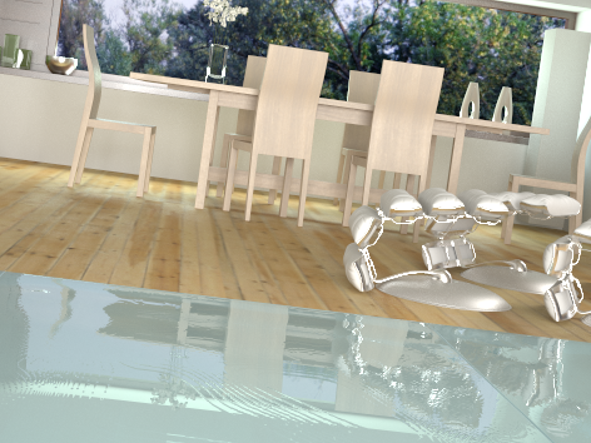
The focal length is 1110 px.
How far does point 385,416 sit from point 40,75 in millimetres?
6475

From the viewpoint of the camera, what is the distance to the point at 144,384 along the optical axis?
8.31ft

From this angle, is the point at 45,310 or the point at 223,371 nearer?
the point at 223,371

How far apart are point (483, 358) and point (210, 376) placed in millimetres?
1029

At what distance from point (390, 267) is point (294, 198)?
3.30 m

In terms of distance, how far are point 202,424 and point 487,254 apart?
167 inches

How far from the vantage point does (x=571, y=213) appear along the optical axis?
5.25 metres

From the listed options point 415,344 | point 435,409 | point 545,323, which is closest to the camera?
point 435,409

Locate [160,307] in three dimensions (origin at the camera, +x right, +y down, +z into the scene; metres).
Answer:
(-0.42, 0.27, 3.46)

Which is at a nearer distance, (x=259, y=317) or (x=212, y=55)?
(x=259, y=317)

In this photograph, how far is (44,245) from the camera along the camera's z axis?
14.3 ft

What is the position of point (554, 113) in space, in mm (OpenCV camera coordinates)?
(1965, -826, 8463)

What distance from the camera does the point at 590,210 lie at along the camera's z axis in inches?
333

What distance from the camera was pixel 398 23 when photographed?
9.13 meters

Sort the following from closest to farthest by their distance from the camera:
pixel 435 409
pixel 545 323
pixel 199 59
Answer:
pixel 435 409, pixel 545 323, pixel 199 59

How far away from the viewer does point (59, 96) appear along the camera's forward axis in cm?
849

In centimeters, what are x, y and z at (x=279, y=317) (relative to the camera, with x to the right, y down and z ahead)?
(-5, 30, 357)

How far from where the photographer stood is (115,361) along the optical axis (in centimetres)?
271

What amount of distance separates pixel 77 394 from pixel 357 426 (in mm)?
608

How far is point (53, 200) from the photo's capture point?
236 inches

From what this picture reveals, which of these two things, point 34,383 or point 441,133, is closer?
point 34,383

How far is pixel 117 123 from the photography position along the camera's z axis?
6.84 metres

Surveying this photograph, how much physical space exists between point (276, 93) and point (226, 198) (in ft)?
2.59
